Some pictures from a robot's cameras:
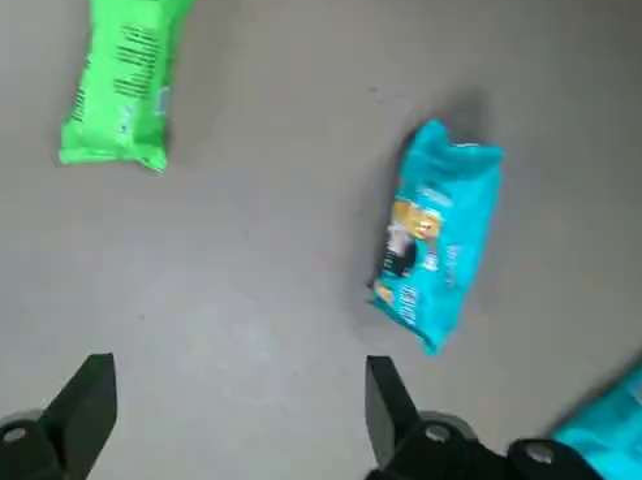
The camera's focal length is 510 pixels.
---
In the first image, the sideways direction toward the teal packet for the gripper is right.
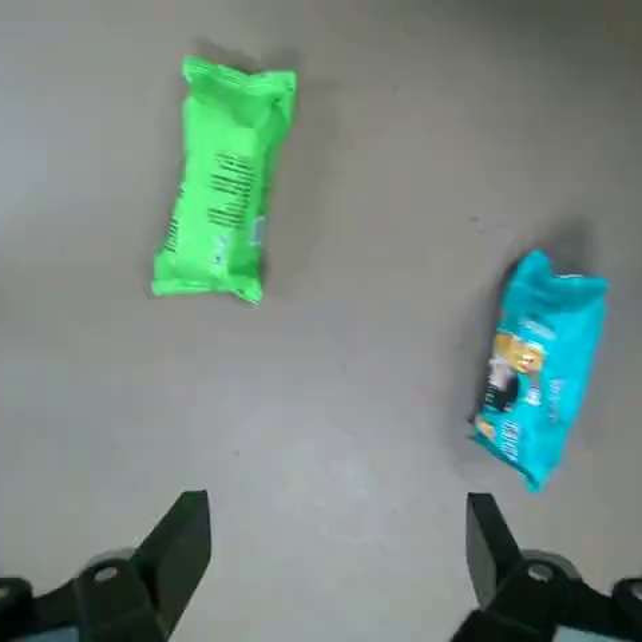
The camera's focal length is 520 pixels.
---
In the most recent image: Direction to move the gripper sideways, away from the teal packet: left.
